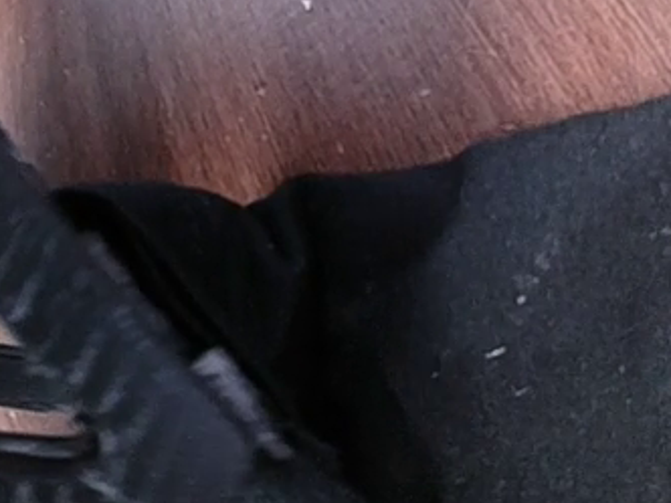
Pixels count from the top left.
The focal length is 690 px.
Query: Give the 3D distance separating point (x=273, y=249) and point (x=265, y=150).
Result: 2.3 cm or so.
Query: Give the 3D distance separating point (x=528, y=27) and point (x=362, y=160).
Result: 3.2 cm or so.
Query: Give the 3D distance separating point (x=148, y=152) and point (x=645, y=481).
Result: 10.1 cm or so.
